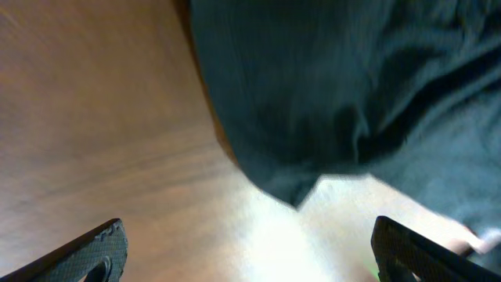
1. how do i move the hand so it points straight at the dark fabric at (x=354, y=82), left/right and up/down
A) 8 centimeters to the left, 3 centimeters up
B) 8 centimeters to the right, 3 centimeters up
C) 8 centimeters to the right, 3 centimeters down
D) 8 centimeters to the left, 3 centimeters down
B)
2. How far ahead, along the approach direction, is the dark fabric from the gripper fingers?
A) 11 centimeters
B) 53 centimeters
C) 113 centimeters
D) 24 centimeters
A)
